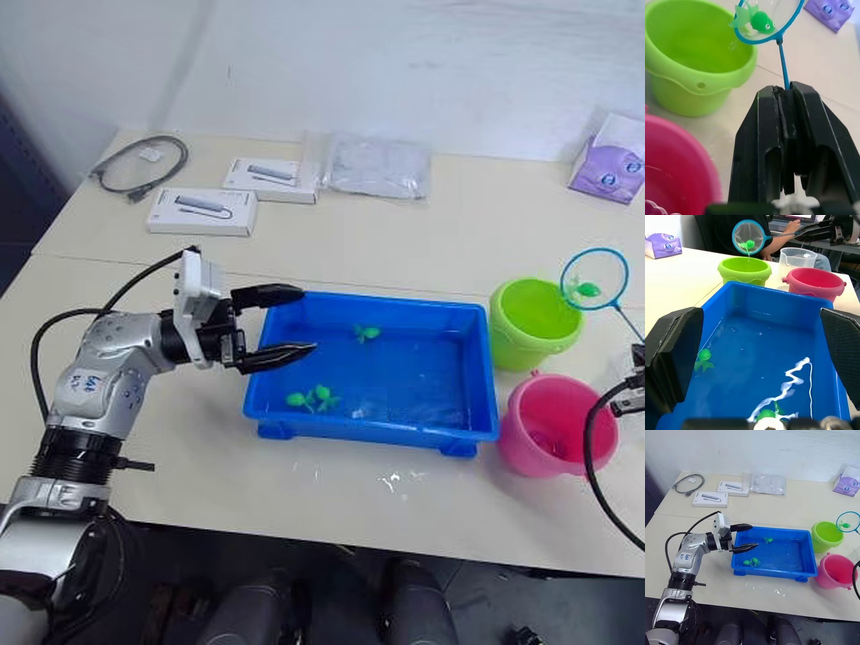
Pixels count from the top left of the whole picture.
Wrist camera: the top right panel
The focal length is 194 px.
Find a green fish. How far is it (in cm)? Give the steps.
Position in the image: (757, 20)
Endpoints: (752, 26), (757, 4)
Size in pixels = √((757 − 752)² + (26 − 4)²) = 23 px
Real size ≈ 1.9 cm
Distance from the camera = focal length × real size / size in pixels = 194 × 1.9 / 23 = 16.0 cm
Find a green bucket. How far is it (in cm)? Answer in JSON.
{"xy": [693, 55], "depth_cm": 24.6}
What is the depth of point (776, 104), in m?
0.071
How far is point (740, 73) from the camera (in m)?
0.180
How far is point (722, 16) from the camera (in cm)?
21.0
